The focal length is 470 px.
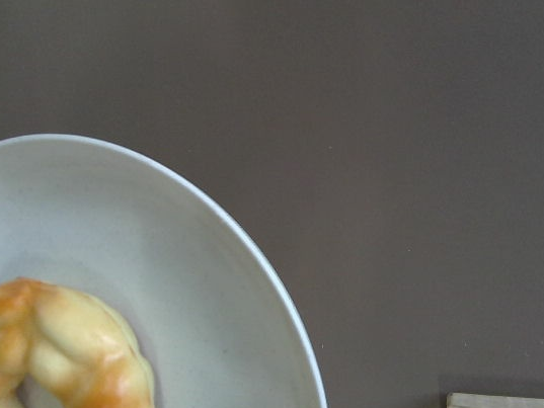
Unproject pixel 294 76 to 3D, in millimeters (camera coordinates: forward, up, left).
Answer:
(318, 87, -15)

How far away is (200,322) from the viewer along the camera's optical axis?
186 millimetres

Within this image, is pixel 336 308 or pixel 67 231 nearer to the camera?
pixel 67 231

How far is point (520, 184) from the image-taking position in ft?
0.897

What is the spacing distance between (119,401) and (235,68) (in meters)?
0.234

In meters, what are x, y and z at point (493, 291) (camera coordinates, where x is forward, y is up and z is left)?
(0.286, -0.054, -0.137)

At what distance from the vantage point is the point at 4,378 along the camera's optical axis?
0.610 ft

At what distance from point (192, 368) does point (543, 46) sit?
25.3 cm

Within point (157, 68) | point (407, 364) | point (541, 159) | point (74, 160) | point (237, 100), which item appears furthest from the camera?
point (157, 68)

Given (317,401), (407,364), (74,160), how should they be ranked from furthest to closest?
(407,364)
(74,160)
(317,401)

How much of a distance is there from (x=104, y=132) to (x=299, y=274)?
196 millimetres

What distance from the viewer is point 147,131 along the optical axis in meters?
0.368

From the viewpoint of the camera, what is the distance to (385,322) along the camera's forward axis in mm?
314

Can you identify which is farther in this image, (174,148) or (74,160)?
(174,148)

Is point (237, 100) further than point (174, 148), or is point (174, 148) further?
point (174, 148)

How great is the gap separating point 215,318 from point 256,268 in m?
0.028

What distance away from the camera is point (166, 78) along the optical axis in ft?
1.167

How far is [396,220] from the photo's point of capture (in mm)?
303

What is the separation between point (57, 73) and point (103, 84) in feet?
0.163

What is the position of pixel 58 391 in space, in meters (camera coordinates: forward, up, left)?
(0.177, -0.070, 0.079)

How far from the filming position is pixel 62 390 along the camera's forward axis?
0.177 m

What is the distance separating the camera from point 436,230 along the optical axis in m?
0.295

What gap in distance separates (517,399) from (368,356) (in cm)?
9.3
